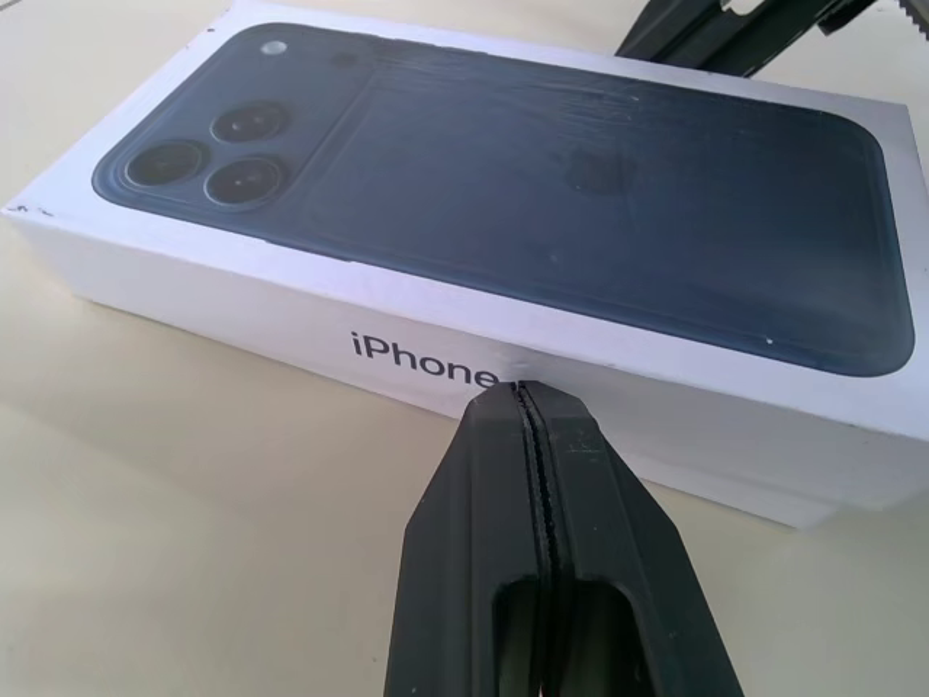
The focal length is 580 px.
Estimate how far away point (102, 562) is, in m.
0.11
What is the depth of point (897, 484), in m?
0.09
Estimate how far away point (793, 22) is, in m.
0.14
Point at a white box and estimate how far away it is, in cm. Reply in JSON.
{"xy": [781, 442], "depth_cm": 9.2}
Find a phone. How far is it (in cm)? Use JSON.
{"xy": [598, 206], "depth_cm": 10.7}
